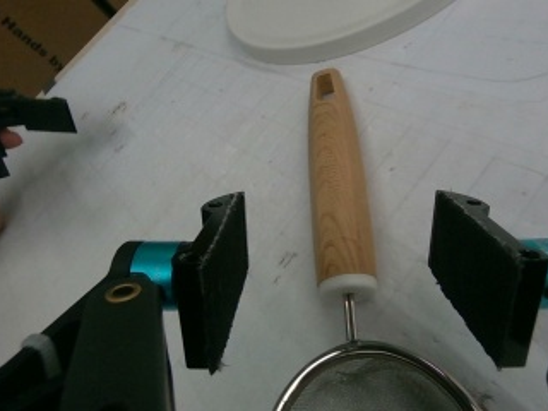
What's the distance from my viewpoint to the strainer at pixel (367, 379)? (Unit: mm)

approx. 117 mm

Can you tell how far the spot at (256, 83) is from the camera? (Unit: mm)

approx. 240 mm

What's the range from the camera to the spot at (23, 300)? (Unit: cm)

approx. 25.0 cm

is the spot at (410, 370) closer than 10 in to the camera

yes

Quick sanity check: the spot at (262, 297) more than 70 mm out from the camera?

yes

